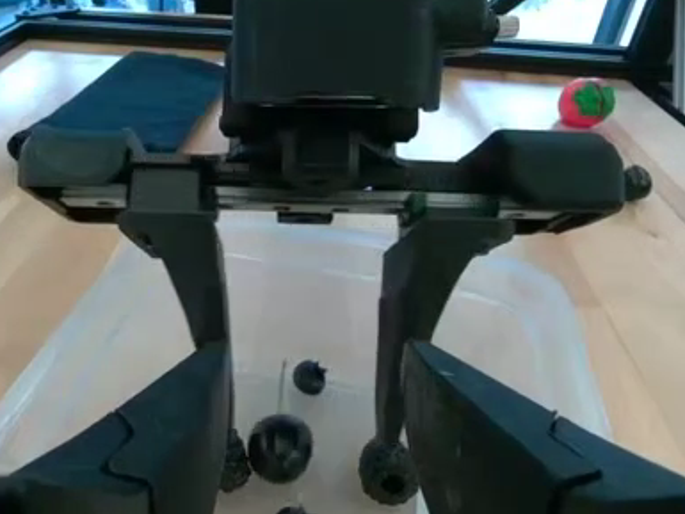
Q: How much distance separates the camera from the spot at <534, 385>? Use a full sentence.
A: Seen from the camera, the spot at <534, 385> lies at a depth of 28.7 centimetres.
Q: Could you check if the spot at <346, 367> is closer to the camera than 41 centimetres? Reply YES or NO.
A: YES.
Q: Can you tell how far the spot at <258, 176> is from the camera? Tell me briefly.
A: The spot at <258, 176> is at a depth of 19.8 centimetres.
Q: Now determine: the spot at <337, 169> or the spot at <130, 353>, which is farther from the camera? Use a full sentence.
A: In terms of distance to the camera, between the spot at <337, 169> and the spot at <130, 353> the larger belongs to the spot at <130, 353>.
